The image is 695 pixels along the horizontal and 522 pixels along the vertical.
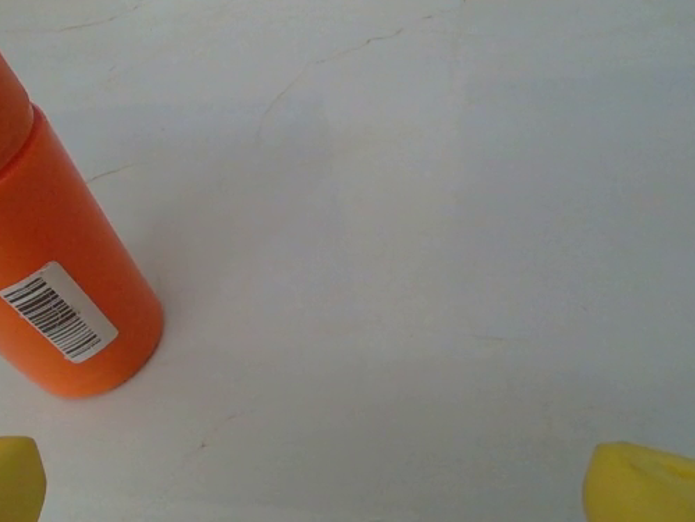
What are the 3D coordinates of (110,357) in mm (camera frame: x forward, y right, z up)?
(170, -76, -31)

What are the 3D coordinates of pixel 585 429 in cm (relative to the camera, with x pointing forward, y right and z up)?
(15.8, 6.7, -4.8)

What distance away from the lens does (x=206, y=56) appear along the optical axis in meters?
0.315

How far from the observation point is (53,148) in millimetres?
135

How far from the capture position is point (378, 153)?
243 millimetres

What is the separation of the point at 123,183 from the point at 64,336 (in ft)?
0.378

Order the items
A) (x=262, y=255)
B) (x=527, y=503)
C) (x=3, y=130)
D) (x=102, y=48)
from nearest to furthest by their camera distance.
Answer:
1. (x=3, y=130)
2. (x=527, y=503)
3. (x=262, y=255)
4. (x=102, y=48)

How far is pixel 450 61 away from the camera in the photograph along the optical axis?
0.924ft

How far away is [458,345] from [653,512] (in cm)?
9.9

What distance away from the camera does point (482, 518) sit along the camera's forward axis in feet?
0.478

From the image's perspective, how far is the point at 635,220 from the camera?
0.204 meters

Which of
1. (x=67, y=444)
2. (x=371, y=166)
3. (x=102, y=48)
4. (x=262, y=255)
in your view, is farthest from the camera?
(x=102, y=48)

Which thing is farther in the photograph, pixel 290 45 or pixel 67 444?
pixel 290 45

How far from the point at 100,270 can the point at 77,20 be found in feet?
0.973

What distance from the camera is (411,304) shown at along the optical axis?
0.190m

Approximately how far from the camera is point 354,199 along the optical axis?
227 mm

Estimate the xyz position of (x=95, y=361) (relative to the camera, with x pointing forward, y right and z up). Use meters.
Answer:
(0.167, -0.080, -0.032)

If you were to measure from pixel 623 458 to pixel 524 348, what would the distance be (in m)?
0.090

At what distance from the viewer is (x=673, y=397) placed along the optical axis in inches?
6.38

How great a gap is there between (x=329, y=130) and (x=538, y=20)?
0.433ft

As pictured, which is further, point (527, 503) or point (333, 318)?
point (333, 318)

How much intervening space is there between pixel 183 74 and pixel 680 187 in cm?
24.9

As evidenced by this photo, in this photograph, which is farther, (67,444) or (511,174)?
(511,174)
